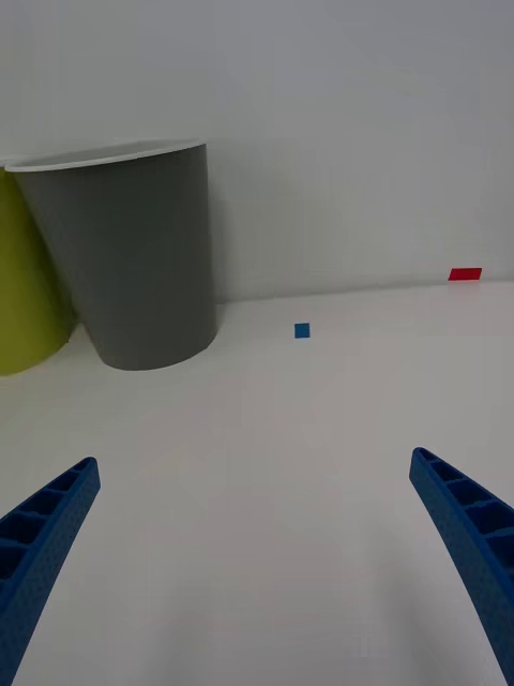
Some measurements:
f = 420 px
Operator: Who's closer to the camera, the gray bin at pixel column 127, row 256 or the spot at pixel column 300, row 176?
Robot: gray bin at pixel column 127, row 256
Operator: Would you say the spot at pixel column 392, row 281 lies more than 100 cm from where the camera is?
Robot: no
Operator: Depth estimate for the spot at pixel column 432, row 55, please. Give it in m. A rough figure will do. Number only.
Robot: 0.47
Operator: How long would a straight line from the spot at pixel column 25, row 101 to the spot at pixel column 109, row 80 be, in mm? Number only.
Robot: 112
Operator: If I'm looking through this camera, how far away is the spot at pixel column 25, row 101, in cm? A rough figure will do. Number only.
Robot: 51
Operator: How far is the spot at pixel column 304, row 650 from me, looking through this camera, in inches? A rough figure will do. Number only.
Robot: 9
